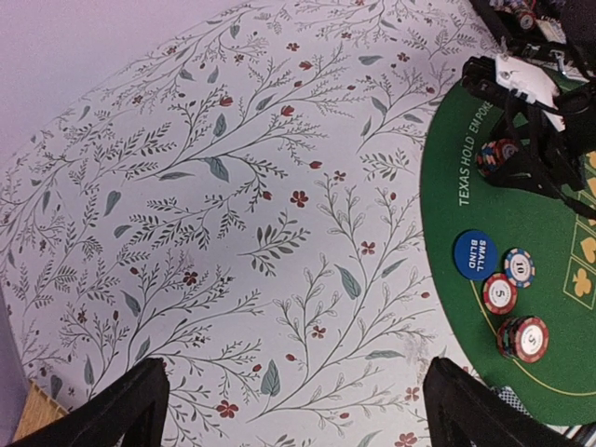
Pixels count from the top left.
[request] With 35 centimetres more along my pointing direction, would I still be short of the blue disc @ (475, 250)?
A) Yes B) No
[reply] B) No
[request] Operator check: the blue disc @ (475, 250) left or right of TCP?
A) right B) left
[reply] A) right
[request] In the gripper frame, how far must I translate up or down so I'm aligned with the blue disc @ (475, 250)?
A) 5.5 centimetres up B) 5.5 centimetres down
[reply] B) 5.5 centimetres down
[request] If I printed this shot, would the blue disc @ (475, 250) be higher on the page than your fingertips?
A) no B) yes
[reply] B) yes
